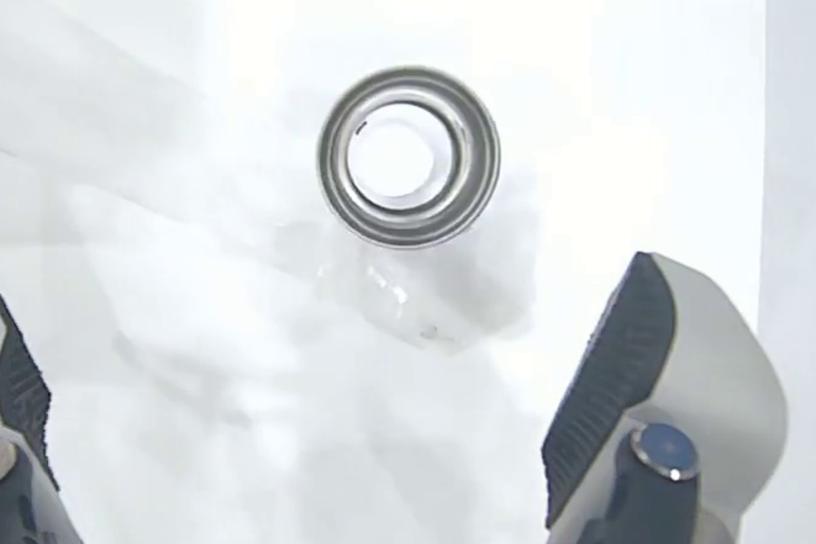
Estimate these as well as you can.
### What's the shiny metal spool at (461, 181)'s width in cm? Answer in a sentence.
A grasp on the shiny metal spool at (461, 181) requires a jaw opening of about 4.4 centimetres.

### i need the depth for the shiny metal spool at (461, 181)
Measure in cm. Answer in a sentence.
In this image, the depth of the shiny metal spool at (461, 181) is roughly 14.0 centimetres.

